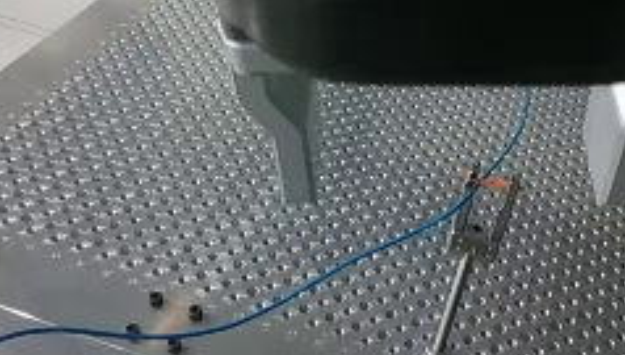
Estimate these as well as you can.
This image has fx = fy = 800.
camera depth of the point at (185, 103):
757 millimeters.
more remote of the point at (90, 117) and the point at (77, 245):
The point at (90, 117).
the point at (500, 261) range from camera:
636 millimeters.
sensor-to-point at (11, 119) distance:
712 millimeters.
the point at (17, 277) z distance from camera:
582 millimeters.
